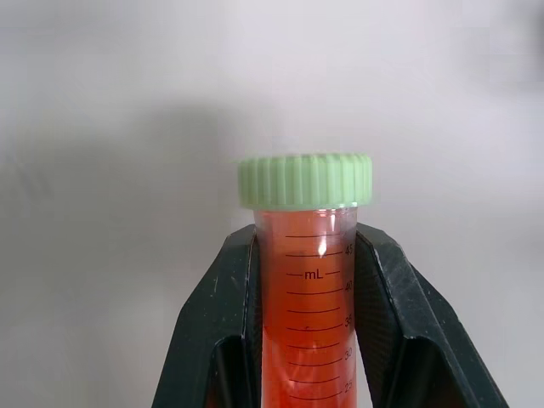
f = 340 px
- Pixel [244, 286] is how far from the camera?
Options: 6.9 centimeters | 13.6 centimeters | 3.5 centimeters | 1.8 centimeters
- 6.9 centimeters
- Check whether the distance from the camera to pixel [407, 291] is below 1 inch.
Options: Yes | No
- No
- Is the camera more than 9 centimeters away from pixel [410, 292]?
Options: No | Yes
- No
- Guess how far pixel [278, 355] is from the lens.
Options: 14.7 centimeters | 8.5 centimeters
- 8.5 centimeters
